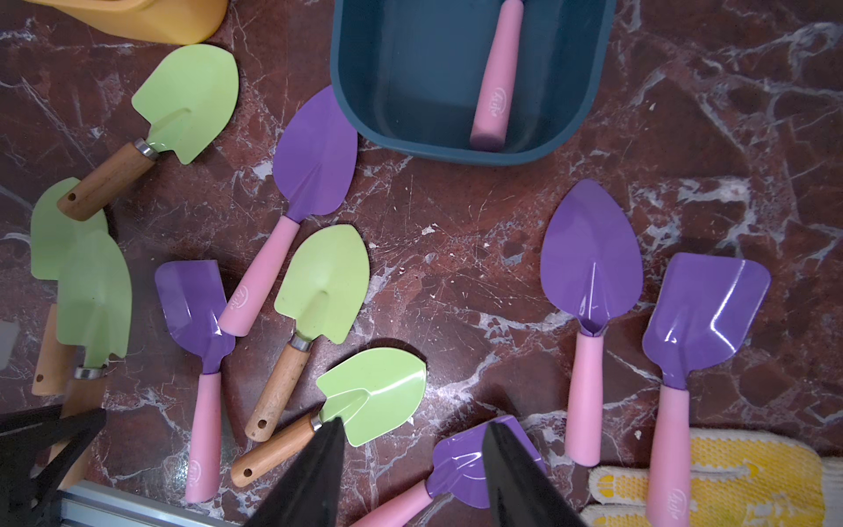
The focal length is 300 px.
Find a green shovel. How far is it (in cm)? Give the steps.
Location: (374, 392)
Endpoints: (250, 450), (425, 368)
Apparent size = sqrt((425 - 250)^2 + (450 - 368)^2) = 193 px
Actual size ≈ 17.4 cm
Distance = focal length * actual size / apparent size = 300 * 17.4 / 193 = 27.0 cm
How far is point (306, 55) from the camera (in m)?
0.257
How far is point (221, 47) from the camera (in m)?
0.264
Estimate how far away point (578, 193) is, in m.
0.239
